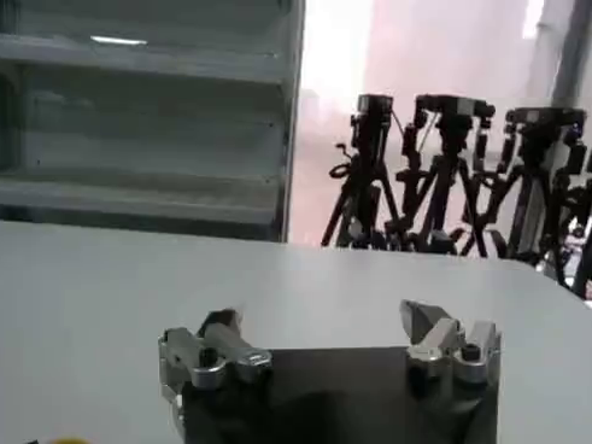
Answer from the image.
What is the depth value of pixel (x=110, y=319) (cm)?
37.9 cm from the camera.
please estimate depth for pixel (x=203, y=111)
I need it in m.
Maybe 1.372 m.
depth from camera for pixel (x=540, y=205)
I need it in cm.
About 123.6 cm.
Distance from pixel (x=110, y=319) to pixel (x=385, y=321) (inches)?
Looks like 10.5 in.
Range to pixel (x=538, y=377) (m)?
Its depth is about 0.330 m.
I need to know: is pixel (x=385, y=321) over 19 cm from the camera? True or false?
True
